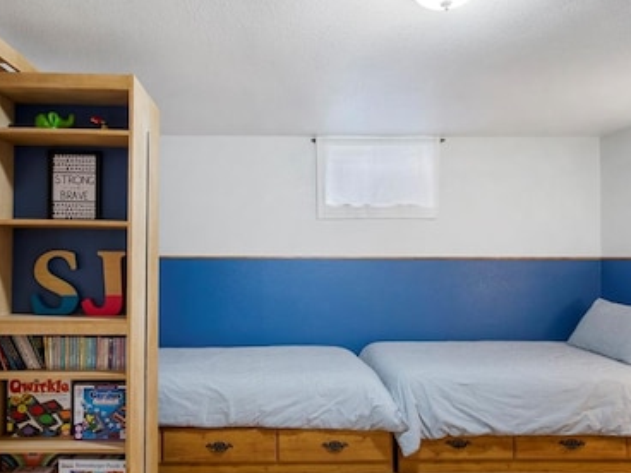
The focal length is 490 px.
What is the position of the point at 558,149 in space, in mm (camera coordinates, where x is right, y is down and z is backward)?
(1951, -696, -4185)

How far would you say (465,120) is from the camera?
3.62 meters

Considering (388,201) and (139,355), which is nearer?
(139,355)

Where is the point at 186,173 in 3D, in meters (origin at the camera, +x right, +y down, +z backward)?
(-1.04, -0.50, -3.83)

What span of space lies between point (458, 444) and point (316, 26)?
7.90ft

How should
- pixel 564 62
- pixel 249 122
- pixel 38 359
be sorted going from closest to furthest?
1. pixel 38 359
2. pixel 564 62
3. pixel 249 122

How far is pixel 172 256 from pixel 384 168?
6.01 ft

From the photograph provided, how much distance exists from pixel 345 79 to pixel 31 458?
244 centimetres

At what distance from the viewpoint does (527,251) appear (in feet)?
13.5

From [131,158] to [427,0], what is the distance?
4.27 feet

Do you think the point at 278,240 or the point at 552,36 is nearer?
the point at 552,36

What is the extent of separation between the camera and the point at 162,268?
3.73 meters

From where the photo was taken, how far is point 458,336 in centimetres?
401

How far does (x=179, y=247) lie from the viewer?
3.78 meters

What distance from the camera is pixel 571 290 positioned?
412 centimetres

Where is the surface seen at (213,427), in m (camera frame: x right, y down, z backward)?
(-0.59, 1.10, -2.73)

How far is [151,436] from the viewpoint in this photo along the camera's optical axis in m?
2.38

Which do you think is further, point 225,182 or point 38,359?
point 225,182

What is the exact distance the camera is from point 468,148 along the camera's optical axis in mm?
4110

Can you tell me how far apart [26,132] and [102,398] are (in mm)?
1215

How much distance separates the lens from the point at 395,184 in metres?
4.00

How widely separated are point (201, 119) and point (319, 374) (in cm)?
191

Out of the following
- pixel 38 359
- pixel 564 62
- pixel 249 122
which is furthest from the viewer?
pixel 249 122
